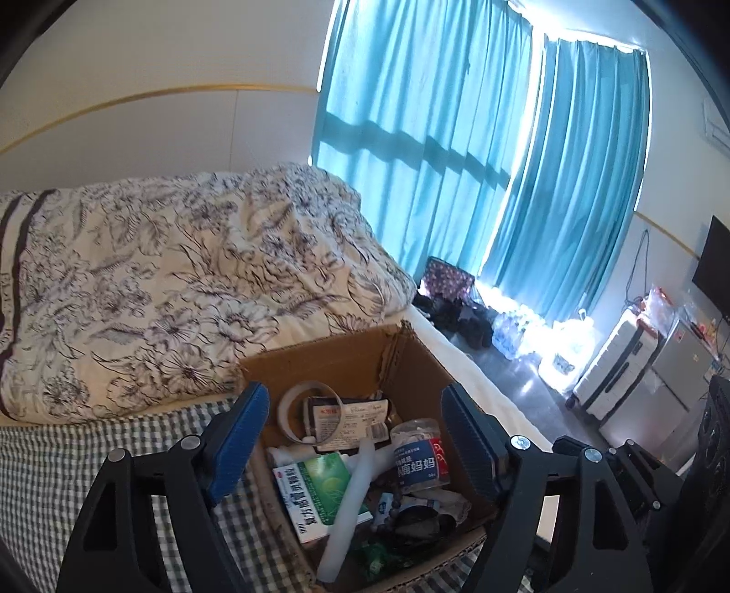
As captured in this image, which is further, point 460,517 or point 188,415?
point 188,415

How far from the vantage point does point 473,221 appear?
70.30 inches

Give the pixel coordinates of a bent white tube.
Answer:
(350,502)

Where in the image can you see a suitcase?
(616, 365)

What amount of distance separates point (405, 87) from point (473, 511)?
61.33 inches

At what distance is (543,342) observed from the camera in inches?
57.77

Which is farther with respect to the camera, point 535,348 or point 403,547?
point 535,348

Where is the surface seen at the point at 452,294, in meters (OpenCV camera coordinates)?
(0.674, -0.123, 1.846)

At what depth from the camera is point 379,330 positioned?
0.355m

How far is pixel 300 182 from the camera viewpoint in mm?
615

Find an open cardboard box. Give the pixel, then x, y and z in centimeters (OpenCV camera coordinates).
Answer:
(411, 351), at (7.5, 5.0, 35.8)

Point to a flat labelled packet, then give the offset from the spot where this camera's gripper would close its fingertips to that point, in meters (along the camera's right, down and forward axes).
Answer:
[350, 418], offset (-0.005, 0.099, 0.210)

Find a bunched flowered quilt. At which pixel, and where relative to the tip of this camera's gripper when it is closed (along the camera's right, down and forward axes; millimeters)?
(174, 282), offset (-343, -93, 325)

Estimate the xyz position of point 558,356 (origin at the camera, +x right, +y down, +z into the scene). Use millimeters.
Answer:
(1182, 250, 1302)

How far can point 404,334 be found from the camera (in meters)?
0.364

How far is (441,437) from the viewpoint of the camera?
0.323 meters

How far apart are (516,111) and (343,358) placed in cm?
207.9

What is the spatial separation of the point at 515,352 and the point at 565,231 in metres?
0.940

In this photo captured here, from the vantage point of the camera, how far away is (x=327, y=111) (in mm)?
997

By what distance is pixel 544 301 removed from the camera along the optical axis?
1.732m

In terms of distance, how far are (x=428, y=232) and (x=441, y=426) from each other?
1.483 meters
